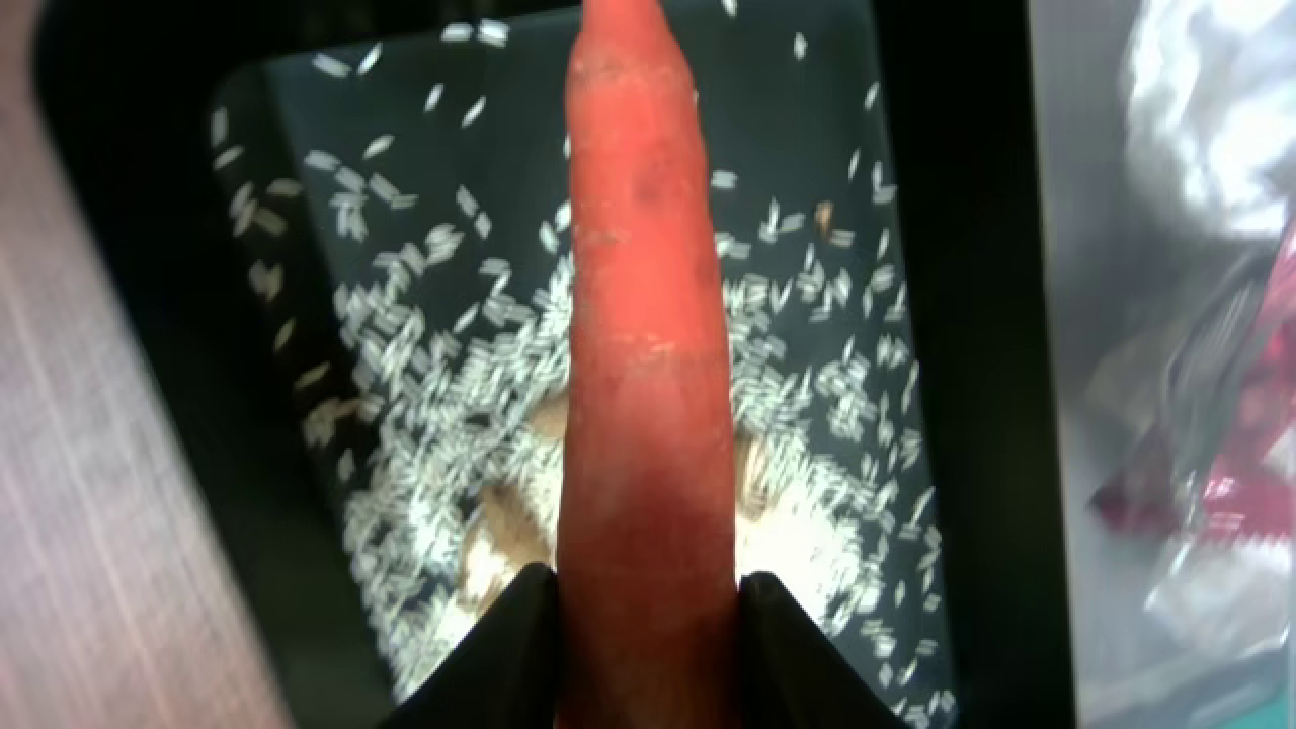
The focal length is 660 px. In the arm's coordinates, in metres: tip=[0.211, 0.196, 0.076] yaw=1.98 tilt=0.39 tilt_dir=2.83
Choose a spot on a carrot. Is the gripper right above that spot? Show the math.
Carrot: pixel (644, 523)
Spot straight below the gripper: (643, 599)
Gap right in the image ≈ -0.003 m
Gap up in the image ≈ 0.016 m
Image right, in the arm's axes = (cos(yaw), sin(yaw)) = (cos(1.98), sin(1.98)) = (-0.398, 0.917)
Image up, in the arm's axes = (-sin(yaw), cos(yaw)) = (-0.917, -0.398)
Move = gap right · image right + gap up · image up = -0.003 · (-0.398, 0.917) + 0.016 · (-0.917, -0.398) = (-0.013, -0.009) m
Target = tip + move = (0.211, 0.196) + (-0.013, -0.009) = (0.198, 0.187) m
Distance to move = √((-0.013)² + (-0.009)²) = 0.016 m
Lined up (within 0.02 m)? 0.016 < 0.02, so yes
